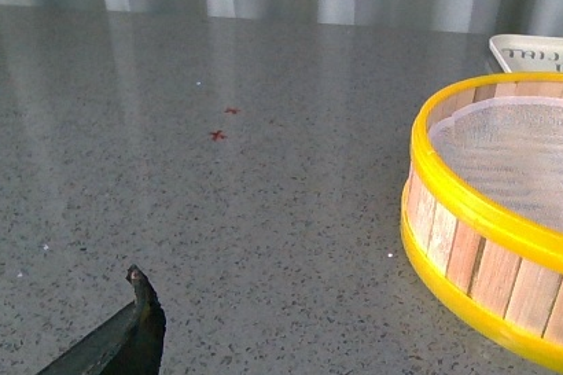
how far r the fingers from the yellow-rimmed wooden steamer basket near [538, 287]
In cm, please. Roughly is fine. Approximately 15 cm.
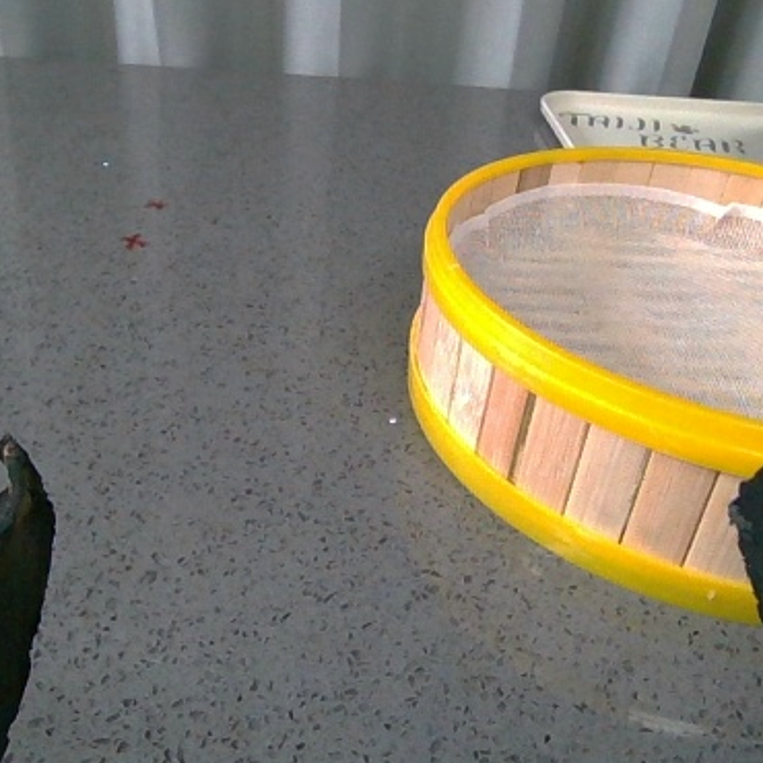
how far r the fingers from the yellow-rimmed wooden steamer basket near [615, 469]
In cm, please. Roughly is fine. Approximately 15 cm.
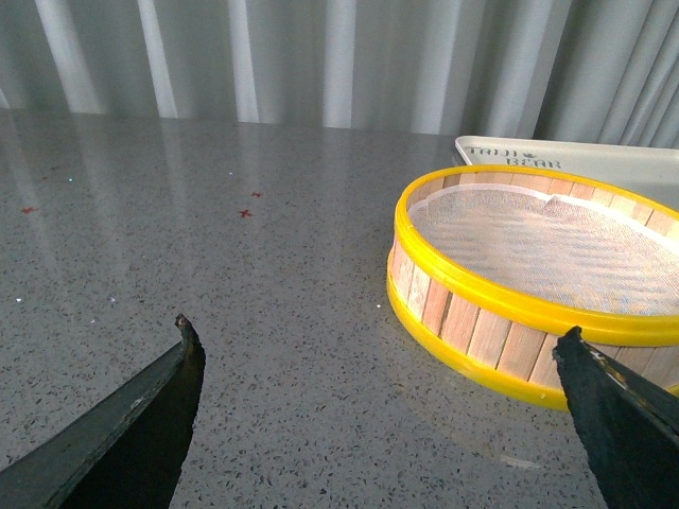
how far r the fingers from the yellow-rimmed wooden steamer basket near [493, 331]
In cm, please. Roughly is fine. Approximately 15 cm.
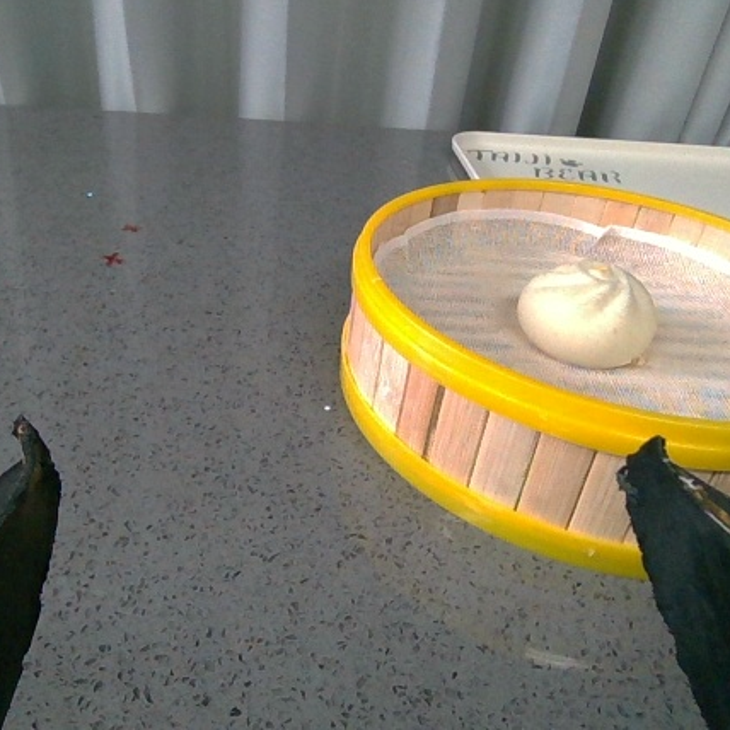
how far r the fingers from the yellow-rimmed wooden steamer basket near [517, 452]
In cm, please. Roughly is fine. Approximately 15 cm.
